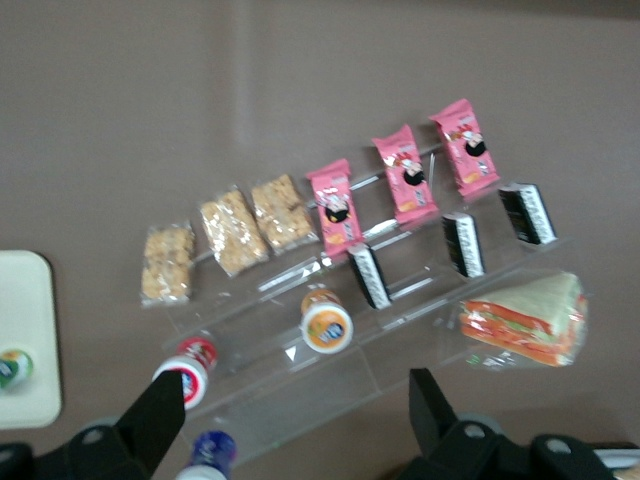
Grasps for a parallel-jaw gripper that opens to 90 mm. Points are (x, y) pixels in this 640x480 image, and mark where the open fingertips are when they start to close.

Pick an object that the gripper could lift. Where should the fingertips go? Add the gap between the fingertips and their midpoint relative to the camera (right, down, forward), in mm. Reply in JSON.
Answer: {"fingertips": [[294, 328], [357, 314]], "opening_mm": 75, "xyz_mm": [2, 95, 454]}

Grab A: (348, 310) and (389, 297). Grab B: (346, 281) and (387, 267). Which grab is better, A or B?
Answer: B

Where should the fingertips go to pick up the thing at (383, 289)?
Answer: [[347, 281], [385, 266]]

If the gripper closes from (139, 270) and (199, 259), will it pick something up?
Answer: Yes

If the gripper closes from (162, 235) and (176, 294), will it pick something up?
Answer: No

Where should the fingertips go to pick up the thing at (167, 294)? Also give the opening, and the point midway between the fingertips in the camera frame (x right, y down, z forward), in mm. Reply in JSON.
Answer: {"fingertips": [[141, 265], [199, 262]], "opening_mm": 83, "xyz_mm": [-222, 33, 554]}

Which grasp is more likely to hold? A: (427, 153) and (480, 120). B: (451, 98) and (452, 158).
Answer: A

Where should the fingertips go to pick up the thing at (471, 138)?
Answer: [[429, 152], [484, 135]]

